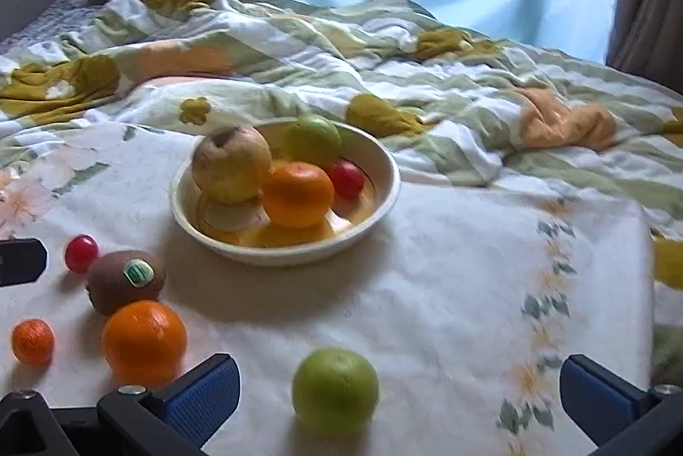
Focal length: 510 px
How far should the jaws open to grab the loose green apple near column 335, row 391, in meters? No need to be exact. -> roughly 0.05 meters
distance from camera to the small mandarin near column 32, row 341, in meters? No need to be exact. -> roughly 0.28 meters
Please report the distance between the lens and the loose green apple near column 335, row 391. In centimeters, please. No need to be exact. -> roughly 26 centimeters
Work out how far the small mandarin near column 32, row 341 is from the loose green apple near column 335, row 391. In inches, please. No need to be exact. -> roughly 9 inches
